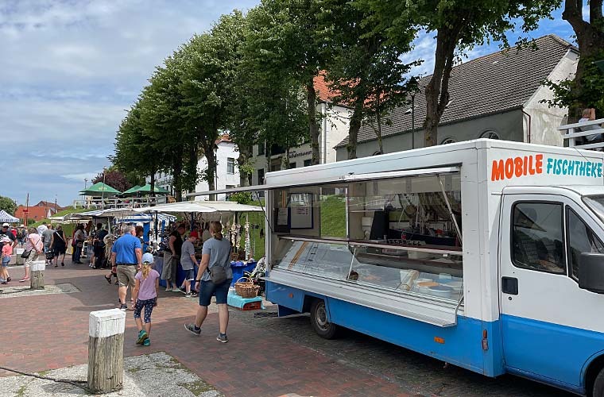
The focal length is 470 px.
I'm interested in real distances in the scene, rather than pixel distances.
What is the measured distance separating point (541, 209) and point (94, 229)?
2281 centimetres

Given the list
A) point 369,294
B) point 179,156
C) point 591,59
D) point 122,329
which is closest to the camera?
point 122,329

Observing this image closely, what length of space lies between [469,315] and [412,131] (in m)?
18.3

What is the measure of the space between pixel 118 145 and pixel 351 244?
33.8m

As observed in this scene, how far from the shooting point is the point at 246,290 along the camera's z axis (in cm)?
960

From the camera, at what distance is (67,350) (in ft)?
22.1

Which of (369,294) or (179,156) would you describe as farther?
(179,156)

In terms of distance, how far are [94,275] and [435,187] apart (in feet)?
44.0

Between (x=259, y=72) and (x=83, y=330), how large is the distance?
12.6 metres

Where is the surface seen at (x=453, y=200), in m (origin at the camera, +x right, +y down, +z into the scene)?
(1.79, 0.02, 5.50)

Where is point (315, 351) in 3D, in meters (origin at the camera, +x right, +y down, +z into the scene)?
(0.19, 2.19, 6.64)

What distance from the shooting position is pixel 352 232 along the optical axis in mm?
7945

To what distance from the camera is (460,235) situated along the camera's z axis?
530cm

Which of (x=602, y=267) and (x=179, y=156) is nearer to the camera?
(x=602, y=267)

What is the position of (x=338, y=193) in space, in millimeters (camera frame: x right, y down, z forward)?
(619, -88, 7961)

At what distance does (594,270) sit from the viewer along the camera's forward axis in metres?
3.71

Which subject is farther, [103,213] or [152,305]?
[103,213]

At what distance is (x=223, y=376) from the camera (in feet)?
18.3

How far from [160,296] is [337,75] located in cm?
927

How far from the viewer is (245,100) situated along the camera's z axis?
22.5m

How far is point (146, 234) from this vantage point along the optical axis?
2128 cm

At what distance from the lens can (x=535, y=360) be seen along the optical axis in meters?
4.33

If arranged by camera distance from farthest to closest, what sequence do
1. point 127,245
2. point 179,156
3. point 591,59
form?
1. point 179,156
2. point 591,59
3. point 127,245
